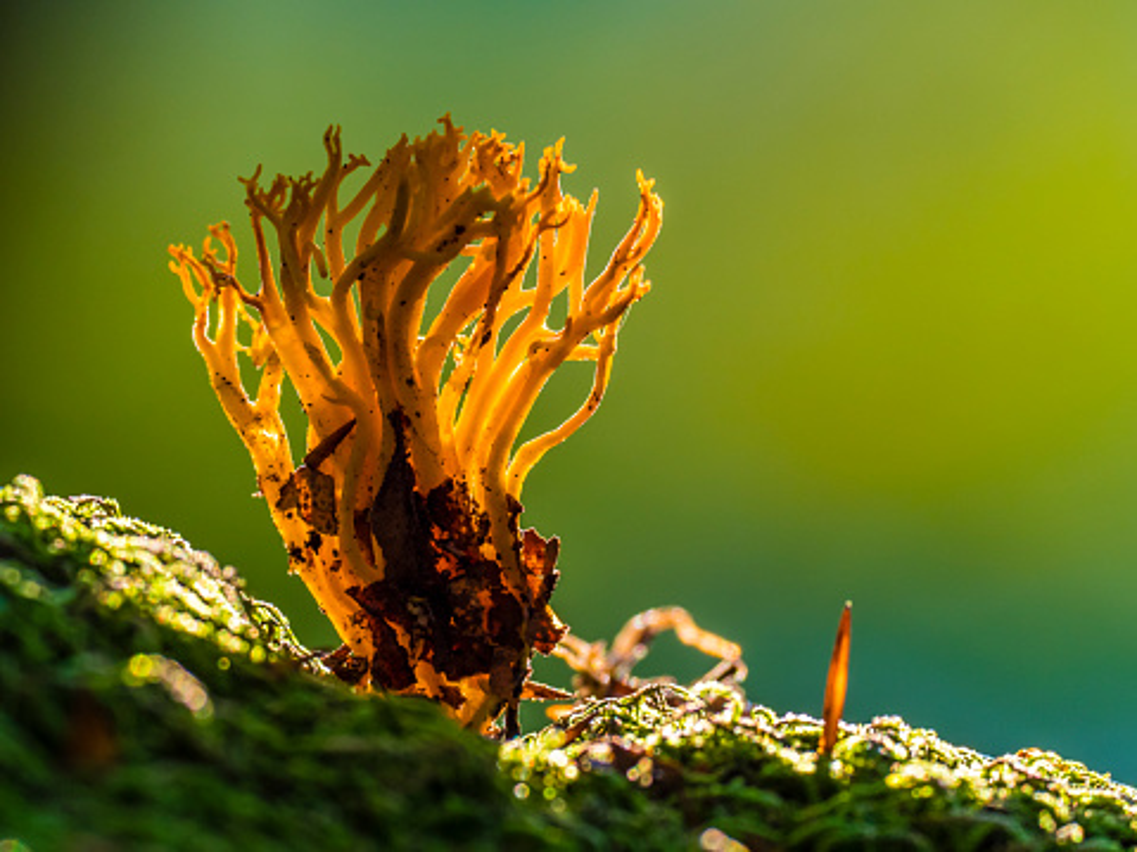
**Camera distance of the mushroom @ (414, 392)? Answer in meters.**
0.164 meters

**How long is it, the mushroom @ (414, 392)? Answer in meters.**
0.060 meters

